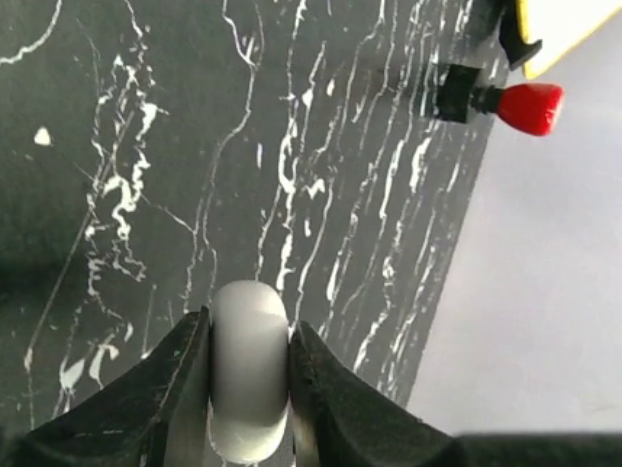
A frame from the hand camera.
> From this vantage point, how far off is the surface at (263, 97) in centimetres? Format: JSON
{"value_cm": 21.6}
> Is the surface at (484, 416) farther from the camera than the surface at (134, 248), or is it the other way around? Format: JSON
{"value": "surface at (484, 416)"}
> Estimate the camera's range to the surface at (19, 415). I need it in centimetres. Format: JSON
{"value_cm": 15.1}
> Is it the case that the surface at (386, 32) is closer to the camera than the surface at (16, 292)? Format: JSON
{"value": false}
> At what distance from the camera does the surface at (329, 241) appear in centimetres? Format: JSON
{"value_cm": 31.6}
